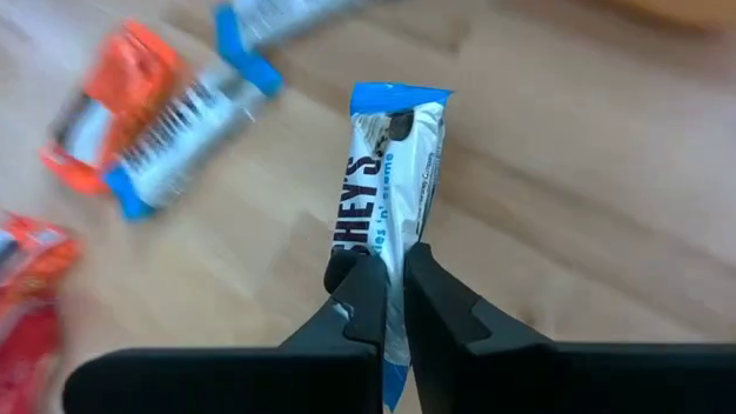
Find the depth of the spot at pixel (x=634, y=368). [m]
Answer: 0.035
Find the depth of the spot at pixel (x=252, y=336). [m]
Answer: 0.153
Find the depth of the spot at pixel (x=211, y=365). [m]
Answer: 0.033
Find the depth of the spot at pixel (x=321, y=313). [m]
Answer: 0.068
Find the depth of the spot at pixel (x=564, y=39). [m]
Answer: 0.148
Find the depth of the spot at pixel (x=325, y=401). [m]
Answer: 0.035
